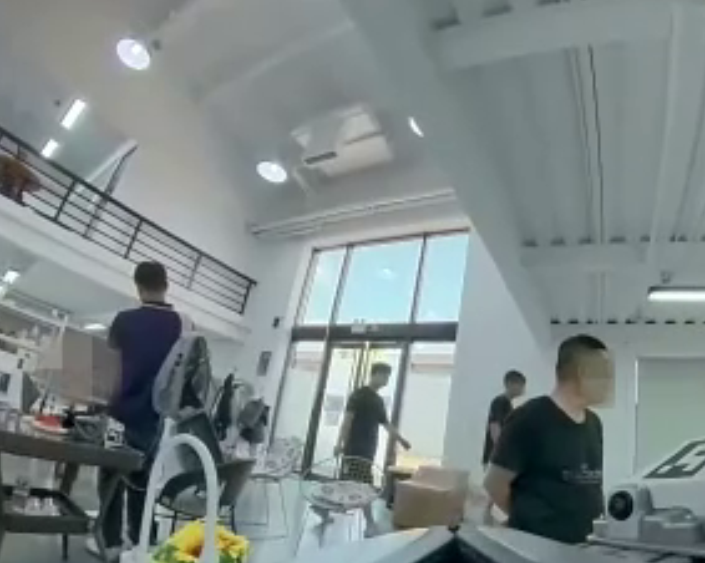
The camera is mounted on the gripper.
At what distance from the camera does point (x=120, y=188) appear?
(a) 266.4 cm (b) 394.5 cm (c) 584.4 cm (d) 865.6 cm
(c)

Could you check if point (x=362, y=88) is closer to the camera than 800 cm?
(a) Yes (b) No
(a)

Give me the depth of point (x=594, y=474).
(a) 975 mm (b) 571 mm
(a)

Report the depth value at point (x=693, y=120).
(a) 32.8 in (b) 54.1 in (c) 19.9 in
(b)

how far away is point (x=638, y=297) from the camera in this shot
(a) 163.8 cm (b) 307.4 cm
(b)

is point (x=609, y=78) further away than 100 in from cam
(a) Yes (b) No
(b)

